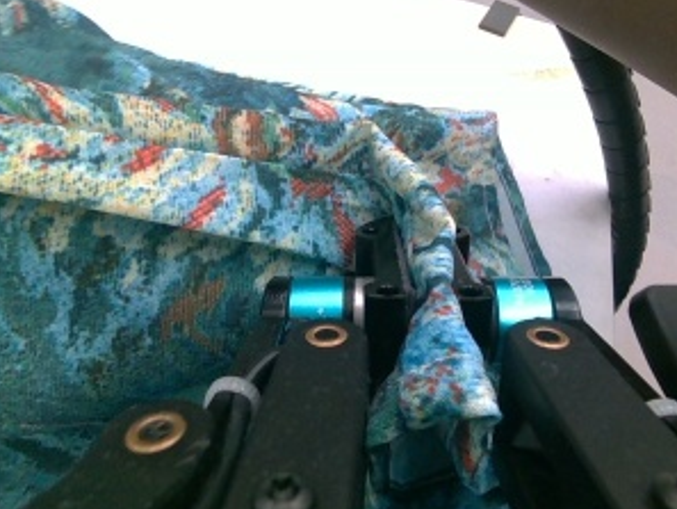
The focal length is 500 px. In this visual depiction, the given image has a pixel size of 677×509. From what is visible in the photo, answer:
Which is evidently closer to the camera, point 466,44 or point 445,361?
point 445,361

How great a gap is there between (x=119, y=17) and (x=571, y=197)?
0.892 ft

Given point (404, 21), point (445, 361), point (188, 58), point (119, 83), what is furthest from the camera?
point (404, 21)

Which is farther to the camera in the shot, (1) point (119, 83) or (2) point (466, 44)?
(2) point (466, 44)

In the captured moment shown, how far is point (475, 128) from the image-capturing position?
0.224m

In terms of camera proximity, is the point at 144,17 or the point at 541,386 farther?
the point at 144,17

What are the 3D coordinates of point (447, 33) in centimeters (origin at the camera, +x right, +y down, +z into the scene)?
(7.2, -14.5, 32.1)

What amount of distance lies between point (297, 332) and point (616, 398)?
45 mm

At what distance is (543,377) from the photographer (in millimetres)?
65

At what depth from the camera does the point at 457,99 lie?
0.912 feet

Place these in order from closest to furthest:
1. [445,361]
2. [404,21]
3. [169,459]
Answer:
[169,459] < [445,361] < [404,21]

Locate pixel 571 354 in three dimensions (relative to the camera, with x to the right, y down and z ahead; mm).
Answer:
(34, 15, 70)

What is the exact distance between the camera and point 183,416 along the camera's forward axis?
0.062m

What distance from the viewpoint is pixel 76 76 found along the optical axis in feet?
0.718

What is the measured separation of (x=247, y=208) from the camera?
13.7 cm

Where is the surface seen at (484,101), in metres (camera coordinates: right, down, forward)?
(0.084, -0.088, 0.280)

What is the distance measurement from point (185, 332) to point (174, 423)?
0.274ft

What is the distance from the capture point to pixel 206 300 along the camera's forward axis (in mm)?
141

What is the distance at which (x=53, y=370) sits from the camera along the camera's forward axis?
13.3cm

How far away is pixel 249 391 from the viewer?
73 millimetres

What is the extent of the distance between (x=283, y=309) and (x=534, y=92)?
0.843 feet

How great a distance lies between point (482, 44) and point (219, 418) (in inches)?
12.51

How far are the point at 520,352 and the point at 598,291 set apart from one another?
6.46 inches
